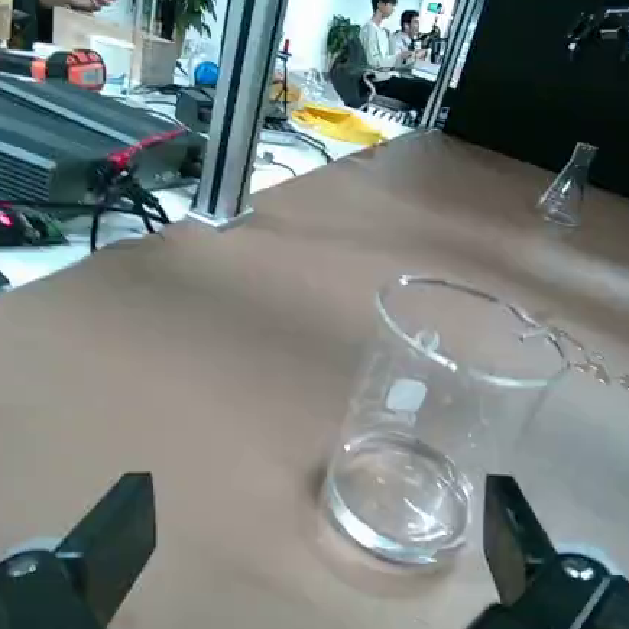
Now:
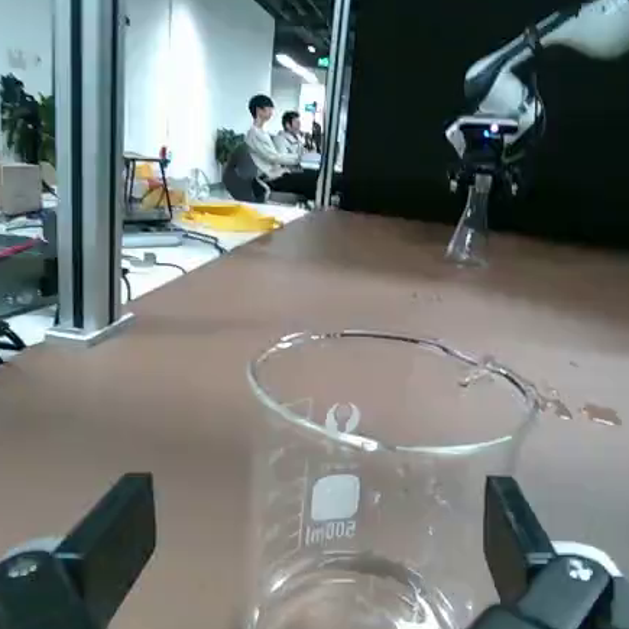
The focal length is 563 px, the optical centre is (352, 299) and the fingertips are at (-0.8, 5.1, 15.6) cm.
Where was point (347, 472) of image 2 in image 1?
[419, 380]
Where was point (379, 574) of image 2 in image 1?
[424, 455]
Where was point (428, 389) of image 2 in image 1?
[494, 336]
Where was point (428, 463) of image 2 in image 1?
[482, 387]
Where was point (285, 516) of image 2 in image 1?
[370, 399]
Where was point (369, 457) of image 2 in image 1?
[441, 373]
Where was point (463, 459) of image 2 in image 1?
[507, 390]
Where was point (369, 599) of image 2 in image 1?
[414, 469]
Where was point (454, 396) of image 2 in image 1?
[512, 345]
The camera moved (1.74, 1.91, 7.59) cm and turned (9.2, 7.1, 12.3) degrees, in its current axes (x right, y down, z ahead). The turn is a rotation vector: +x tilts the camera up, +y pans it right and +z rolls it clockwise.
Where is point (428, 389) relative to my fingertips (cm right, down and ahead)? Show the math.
In image 1: (494, 336)
Lens distortion: small, but the shift is too small to rely on once the turn is undone
Estimated depth: about 23.4 cm
Right of the camera = (x - centre x) * depth / focal length = (428 - 352) * 23.4 / 563 = 3.2 cm
Down from the camera = (y - centre y) * depth / focal length = (389 - 299) * 23.4 / 563 = 3.7 cm
Offset = (right, down, depth) - fingertips = (3.2, 3.7, 23.4) - (-0.8, 5.1, 15.6) = (4.0, -1.4, 7.8) cm
Between the fingers? no
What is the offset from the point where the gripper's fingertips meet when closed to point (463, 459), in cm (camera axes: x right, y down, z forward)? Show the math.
In image 1: (507, 390)
Lens distortion: small
With the camera's turn undone = (507, 390) rotated by (-9.2, -7.1, -12.3) degrees = (464, 453)
Parallax in y = 453 - 459 = -6 px, too small to triangulate
Estimated depth: about 17.8 cm
Right of the camera = (x - centre x) * depth / focal length = (463 - 352) * 17.8 / 563 = 3.5 cm
Down from the camera = (y - centre y) * depth / focal length = (459 - 299) * 17.8 / 563 = 5.1 cm
Offset = (right, down, depth) - fingertips = (3.5, 5.1, 17.8) - (-0.8, 5.1, 15.6) = (4.3, 0.0, 2.2) cm
Between the fingers? no
